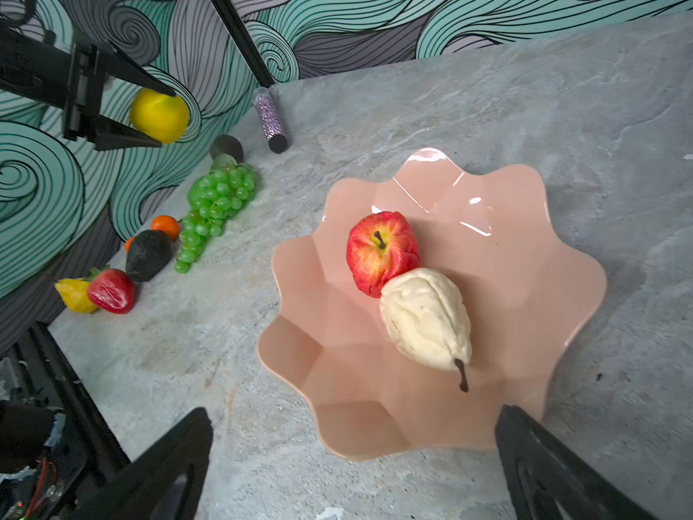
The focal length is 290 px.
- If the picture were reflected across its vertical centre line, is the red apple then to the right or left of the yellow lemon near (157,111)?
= left
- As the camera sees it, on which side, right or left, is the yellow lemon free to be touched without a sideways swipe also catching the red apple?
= left
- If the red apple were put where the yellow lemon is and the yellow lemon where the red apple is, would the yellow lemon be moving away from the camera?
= no
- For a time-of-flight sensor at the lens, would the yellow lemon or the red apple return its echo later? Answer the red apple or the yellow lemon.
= the yellow lemon
